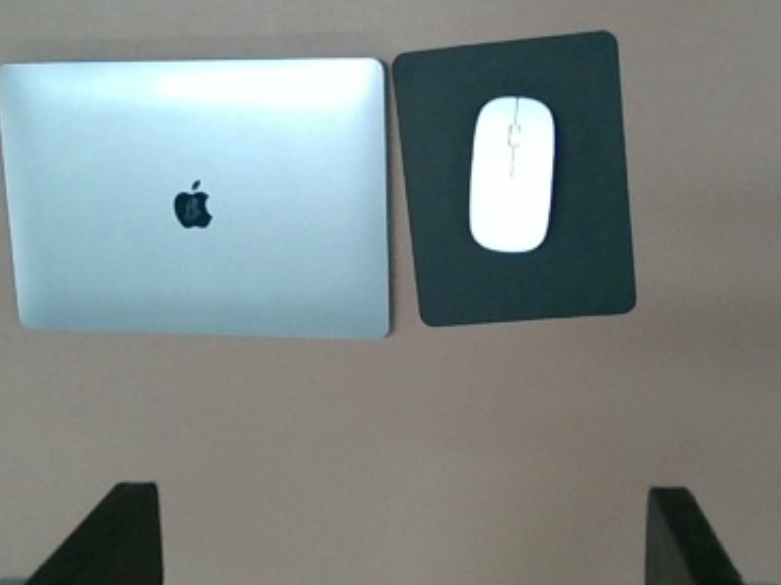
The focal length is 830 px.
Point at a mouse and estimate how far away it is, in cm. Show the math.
Pixel: (511, 176)
Endpoints: (512, 97), (512, 253)
Size in the image = 253 − 97 = 156 px
True size ≈ 11.3 cm
Distance = focal length × true size ÷ size in the image = 830 × 11.3 ÷ 156 = 60.1 cm
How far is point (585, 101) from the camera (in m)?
0.600
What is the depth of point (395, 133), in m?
0.617
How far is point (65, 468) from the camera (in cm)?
68.9
